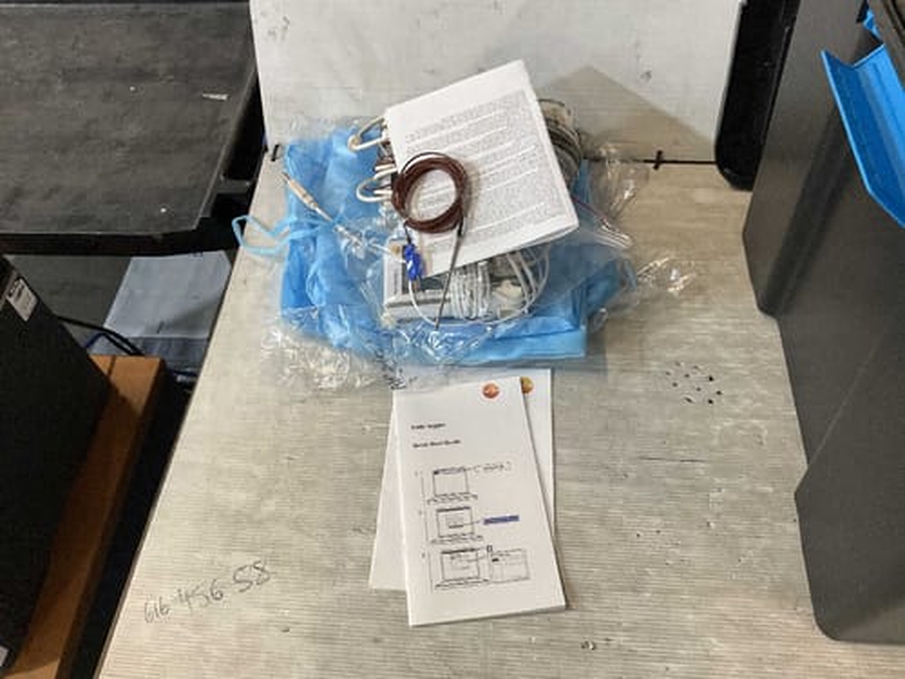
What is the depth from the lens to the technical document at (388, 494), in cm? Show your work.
Opposite edges: (549, 369), (371, 587)
Actual size across the line of sight ~ 23.7 cm
Size in pixels = sqrt((549 - 371)**2 + (587 - 369)**2) = 281 px
Focal length ~ 760 px
Distance from the camera = focal length * actual size / size in pixels = 760 * 23.7 / 281 = 64.1 cm
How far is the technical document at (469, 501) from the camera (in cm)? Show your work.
Opposite edges: (458, 384), (487, 618)
Actual size across the line of sight ~ 19.4 cm
Size in pixels = sqrt((487 - 458)**2 + (618 - 384)**2) = 236 px
Distance from the camera = focal length * actual size / size in pixels = 760 * 19.4 / 236 = 62.5 cm
